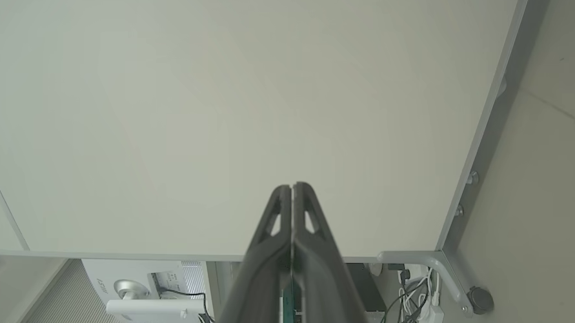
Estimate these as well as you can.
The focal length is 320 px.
**Question:** What is the depth value of the spot at pixel (501, 181)?
**Answer:** 763 millimetres

**Question:** Which one is more in the foreground, the spot at pixel (423, 78) or the spot at pixel (240, 224)?
**Answer:** The spot at pixel (423, 78)

**Question:** Quick one: depth of the spot at pixel (389, 95)?
**Answer:** 701 millimetres

**Question:** How far does the camera sit from the spot at pixel (273, 133)?
**Answer:** 739 millimetres

**Question:** Work out how far the spot at pixel (20, 80) is from the camera's viewpoint.
**Answer:** 663 millimetres

**Question:** The spot at pixel (357, 66) — depth?
**Answer:** 670 millimetres

